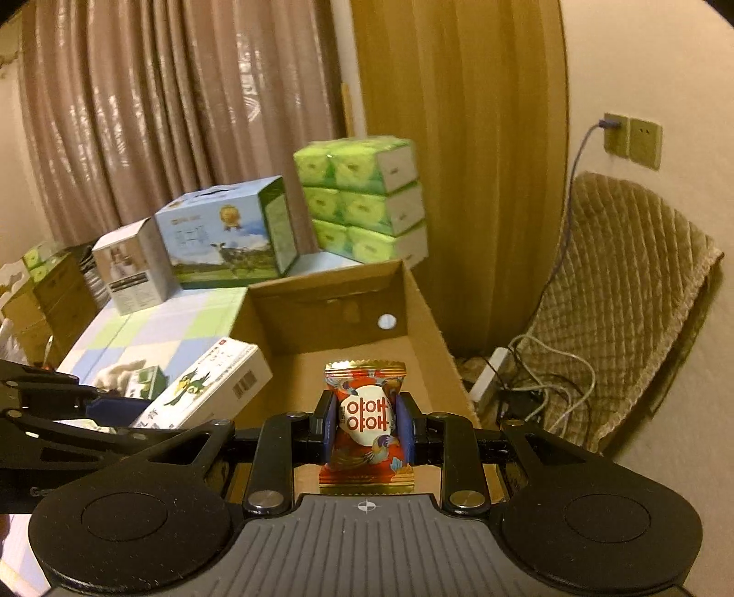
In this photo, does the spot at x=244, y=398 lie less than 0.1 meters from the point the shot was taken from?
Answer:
no
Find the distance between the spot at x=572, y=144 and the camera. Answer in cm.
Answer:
Its depth is about 65.3 centimeters.
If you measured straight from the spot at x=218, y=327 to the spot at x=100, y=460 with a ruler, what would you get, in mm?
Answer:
I get 536 millimeters.
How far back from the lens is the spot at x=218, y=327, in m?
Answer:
Depth: 0.599 meters.
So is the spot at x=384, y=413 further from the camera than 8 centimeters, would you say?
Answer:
yes
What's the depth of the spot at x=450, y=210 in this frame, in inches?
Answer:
It's 29.5 inches away.
